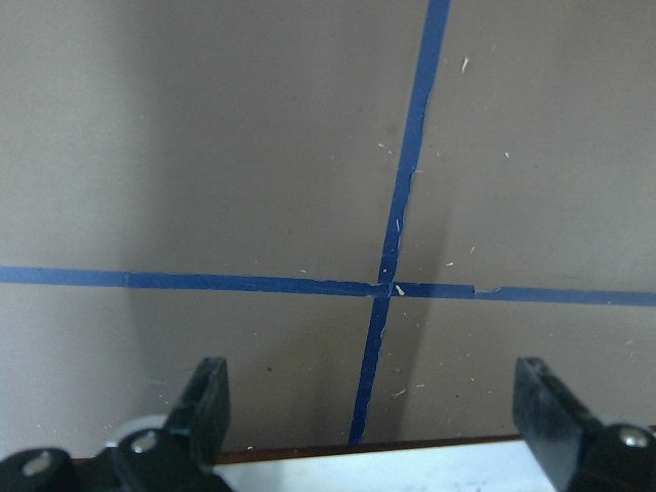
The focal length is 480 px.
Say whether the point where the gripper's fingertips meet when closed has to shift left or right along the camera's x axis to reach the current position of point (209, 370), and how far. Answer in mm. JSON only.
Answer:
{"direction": "left", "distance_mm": 47}

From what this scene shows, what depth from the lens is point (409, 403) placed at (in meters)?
0.32

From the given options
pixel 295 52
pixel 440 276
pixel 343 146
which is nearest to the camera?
pixel 295 52

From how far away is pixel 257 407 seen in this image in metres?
0.31

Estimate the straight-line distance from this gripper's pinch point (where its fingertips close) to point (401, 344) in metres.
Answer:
0.14

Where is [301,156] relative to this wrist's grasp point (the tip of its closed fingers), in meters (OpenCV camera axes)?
(-0.029, -0.083, 0.078)

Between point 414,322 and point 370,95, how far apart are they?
13.7cm

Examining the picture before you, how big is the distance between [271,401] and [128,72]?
20.7cm

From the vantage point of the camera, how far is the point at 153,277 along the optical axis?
0.850 feet

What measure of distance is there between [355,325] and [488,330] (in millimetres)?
85

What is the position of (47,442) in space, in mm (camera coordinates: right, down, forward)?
(-184, 126, 305)

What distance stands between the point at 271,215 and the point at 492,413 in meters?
0.21

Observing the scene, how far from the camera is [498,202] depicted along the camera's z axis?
260 mm

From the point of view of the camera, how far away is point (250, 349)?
287 millimetres

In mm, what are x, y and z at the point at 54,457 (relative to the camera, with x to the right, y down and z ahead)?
(-55, 42, 94)

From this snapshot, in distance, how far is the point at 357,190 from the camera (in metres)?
0.25

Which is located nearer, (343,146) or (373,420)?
(343,146)

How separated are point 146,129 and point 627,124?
0.791ft

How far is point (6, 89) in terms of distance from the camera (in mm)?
211

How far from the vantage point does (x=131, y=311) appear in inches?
10.53

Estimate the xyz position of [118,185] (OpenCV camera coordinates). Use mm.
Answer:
(-107, -29, 235)

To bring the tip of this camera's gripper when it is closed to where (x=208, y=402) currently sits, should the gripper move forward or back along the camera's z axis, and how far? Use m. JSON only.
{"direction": "back", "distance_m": 0.036}

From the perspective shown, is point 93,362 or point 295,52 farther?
point 93,362

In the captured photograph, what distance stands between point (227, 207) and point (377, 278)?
0.09 m

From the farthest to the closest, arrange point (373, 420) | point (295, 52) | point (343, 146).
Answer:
point (373, 420)
point (343, 146)
point (295, 52)

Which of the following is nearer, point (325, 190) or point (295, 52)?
point (295, 52)

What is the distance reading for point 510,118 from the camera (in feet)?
0.79
